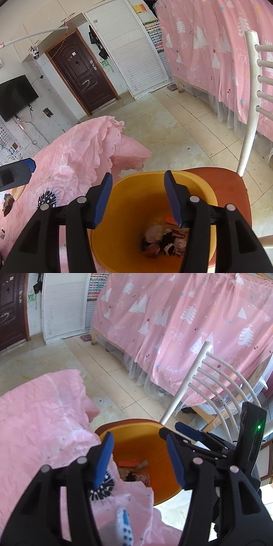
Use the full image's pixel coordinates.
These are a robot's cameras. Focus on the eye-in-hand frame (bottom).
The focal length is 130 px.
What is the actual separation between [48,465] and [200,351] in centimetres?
48.3

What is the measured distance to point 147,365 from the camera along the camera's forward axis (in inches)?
45.53

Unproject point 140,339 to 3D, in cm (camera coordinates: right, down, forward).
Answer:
(3.9, -67.6, 112.6)

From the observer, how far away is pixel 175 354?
996 millimetres

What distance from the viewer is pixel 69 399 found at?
209mm

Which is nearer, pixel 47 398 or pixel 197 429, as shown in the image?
pixel 47 398

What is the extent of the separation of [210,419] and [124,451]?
864 millimetres

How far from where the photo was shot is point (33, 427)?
0.15m

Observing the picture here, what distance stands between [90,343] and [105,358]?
20.00 inches

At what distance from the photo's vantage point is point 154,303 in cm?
88.4

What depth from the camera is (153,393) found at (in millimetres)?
1274

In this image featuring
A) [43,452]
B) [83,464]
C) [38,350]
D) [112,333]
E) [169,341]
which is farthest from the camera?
[38,350]

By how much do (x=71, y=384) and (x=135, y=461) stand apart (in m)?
0.37

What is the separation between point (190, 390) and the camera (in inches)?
37.59

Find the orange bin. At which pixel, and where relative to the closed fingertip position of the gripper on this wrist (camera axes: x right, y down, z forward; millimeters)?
[165,491], offset (70, 181, 146)

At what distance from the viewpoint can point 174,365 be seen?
3.383ft

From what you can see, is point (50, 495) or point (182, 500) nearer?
point (50, 495)

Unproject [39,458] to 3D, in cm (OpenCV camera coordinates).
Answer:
(-13.2, 6.8, 13.0)
